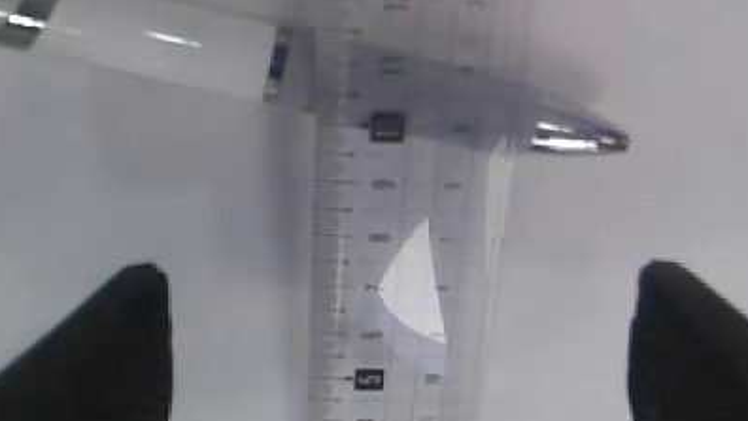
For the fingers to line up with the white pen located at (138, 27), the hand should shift 3.6 cm left.
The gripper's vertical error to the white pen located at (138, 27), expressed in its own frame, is 3.5 cm up.
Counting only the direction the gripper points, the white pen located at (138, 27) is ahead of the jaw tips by 2.0 cm.
